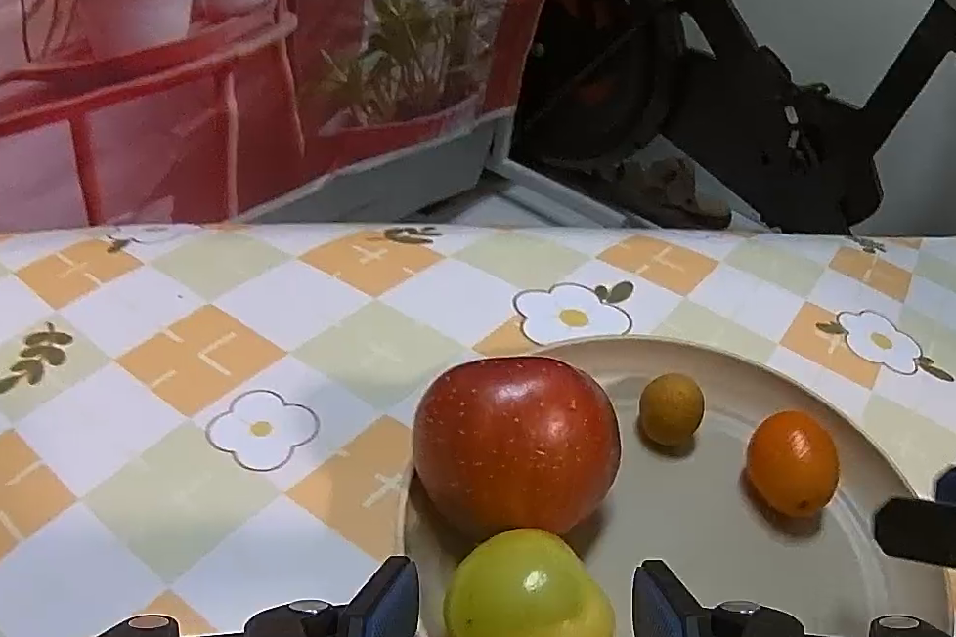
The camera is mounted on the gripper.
If someone looked at this image through the back of the sheet, on which side of the small brownish-green fruit located at x=672, y=409 would they see the yellow-green fruit located at x=528, y=613, right or left?
Answer: right
After img = np.flipud(img), which side of the small orange located at x=794, y=463 is the red apple on, right or left?
Answer: left
If your gaze crosses the photo side to side and lands on the yellow-green fruit located at x=528, y=613 earlier than the small brownish-green fruit located at x=672, y=409, which edge is it heading toward, right or left?
Answer: right
Would the yellow-green fruit located at x=528, y=613 need a longer hook than the small brownish-green fruit located at x=672, y=409 to pull it in to the camera?
Answer: no
Reading the image from right to left, which do you come to first, the small orange located at x=794, y=463 or the red apple?
Answer: the small orange
